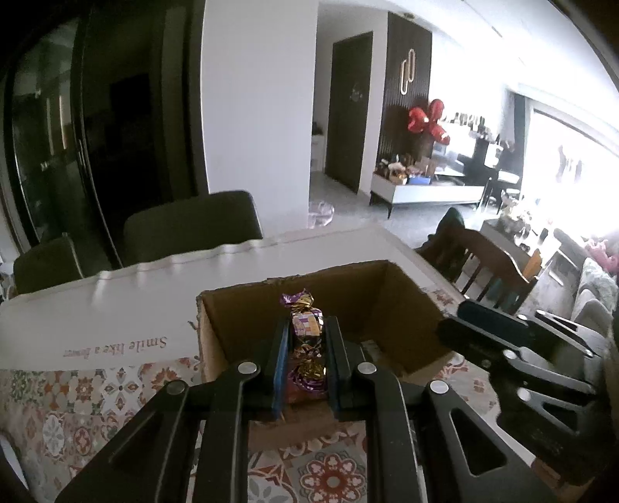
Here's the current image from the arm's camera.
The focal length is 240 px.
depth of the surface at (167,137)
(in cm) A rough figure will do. Around 105 centimetres.
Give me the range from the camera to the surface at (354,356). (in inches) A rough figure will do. Close to 3 inches.
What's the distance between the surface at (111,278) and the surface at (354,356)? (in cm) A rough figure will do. I'd say 62 centimetres.
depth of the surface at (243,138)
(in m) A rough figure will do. About 1.08 metres from the camera.
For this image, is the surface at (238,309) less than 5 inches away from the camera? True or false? False
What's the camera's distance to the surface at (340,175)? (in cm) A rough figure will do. About 311 centimetres.
